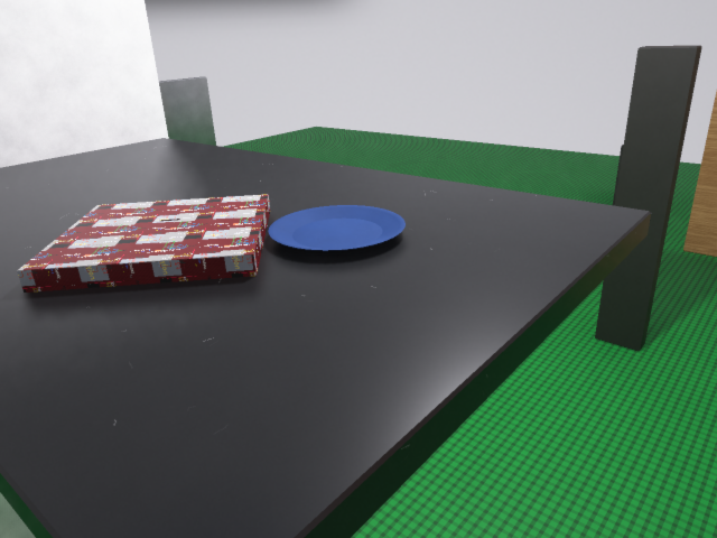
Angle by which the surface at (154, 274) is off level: 90 degrees
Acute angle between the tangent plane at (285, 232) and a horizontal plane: 21 degrees
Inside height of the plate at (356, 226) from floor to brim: 0.3 inches
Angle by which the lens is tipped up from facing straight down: 67 degrees
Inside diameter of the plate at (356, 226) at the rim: 5.2 inches
